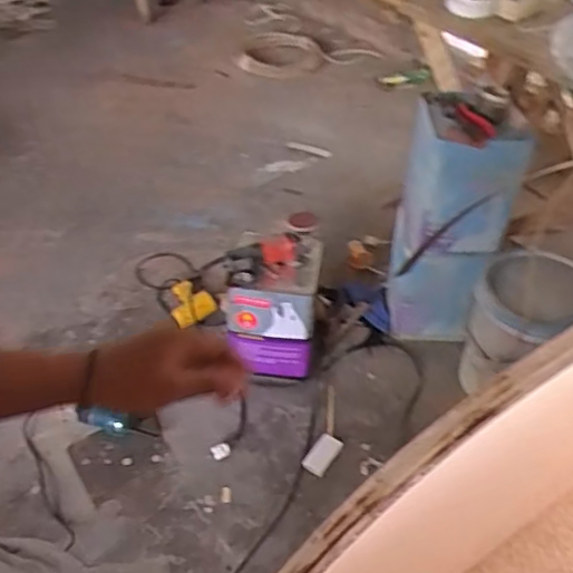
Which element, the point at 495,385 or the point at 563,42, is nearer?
the point at 495,385

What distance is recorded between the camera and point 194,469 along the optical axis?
5.342 ft

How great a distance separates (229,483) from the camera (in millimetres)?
1583

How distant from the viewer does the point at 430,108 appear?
5.290 ft

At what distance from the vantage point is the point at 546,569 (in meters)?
0.524

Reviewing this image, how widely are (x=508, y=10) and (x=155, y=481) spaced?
1458mm

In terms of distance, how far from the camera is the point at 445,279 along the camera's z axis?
1.787 meters

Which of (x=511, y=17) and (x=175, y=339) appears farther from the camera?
(x=511, y=17)

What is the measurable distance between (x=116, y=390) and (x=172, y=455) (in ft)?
4.083

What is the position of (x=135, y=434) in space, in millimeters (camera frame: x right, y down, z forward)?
(-407, 400, 1667)

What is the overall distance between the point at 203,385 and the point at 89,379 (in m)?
0.089

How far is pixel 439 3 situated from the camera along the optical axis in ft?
5.553

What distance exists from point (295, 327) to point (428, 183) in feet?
1.640

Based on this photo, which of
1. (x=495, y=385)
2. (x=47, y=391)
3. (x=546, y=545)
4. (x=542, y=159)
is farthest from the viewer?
(x=542, y=159)

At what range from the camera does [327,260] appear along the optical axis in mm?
2267

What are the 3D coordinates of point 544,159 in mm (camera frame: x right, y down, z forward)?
(1088, -526, 2739)

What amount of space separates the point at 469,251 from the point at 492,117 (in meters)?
0.349

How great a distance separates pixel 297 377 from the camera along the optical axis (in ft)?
6.020

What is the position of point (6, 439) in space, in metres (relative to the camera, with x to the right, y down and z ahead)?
(-0.773, 0.425, 1.696)

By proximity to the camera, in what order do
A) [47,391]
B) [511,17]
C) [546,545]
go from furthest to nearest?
[511,17], [546,545], [47,391]

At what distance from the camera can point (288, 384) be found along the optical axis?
1823 millimetres

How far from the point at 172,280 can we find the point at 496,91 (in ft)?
3.865

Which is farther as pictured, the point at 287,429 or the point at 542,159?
the point at 542,159
